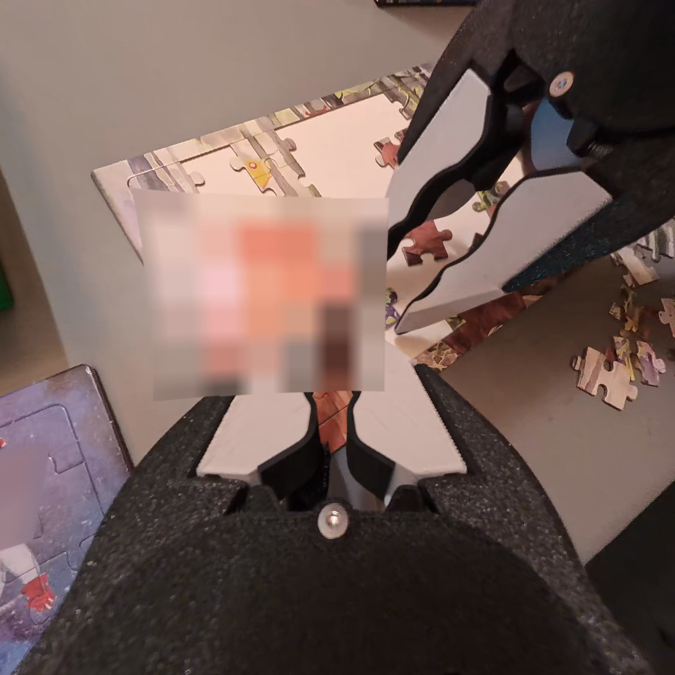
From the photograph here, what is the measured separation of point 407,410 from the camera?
0.259 ft

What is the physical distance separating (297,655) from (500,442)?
0.058 meters

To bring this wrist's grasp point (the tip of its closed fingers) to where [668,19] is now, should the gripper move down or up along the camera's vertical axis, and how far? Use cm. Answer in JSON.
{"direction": "up", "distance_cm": 6.4}

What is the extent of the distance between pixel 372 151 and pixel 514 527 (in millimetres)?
236

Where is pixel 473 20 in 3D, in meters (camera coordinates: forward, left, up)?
(0.101, -0.048, 0.113)

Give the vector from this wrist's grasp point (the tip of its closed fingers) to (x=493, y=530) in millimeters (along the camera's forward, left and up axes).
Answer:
(-99, -29, -51)

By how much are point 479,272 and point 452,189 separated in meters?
0.055

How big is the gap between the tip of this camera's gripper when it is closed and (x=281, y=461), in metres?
0.098

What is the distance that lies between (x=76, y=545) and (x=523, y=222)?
22.4 cm

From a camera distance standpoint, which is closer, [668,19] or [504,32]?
[668,19]

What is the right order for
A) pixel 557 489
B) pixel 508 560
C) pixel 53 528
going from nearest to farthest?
pixel 508 560 < pixel 53 528 < pixel 557 489

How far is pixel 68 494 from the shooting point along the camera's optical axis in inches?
4.98

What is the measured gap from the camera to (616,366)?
0.194 meters

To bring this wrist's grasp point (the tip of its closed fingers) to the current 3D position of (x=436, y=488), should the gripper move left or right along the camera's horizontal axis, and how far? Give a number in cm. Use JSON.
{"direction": "right", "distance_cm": 2.1}

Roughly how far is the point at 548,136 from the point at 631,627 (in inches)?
8.93

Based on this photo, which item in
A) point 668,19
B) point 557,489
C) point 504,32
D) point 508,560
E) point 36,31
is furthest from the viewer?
point 36,31

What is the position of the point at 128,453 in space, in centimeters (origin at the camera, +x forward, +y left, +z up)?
(13.8, 10.2, -5.7)

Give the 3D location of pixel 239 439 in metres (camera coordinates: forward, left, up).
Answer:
(0.071, 0.024, -0.025)

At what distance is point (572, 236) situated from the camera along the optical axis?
0.094 metres

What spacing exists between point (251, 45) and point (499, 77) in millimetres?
216

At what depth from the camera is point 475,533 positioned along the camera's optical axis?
1.97 inches

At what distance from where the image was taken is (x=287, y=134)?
20.3cm

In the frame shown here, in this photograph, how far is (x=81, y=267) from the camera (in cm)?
15.6

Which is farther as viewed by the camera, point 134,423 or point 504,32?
point 134,423

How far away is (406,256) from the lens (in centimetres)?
19.2

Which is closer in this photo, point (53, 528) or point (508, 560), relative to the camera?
point (508, 560)

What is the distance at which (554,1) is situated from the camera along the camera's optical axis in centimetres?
8.3
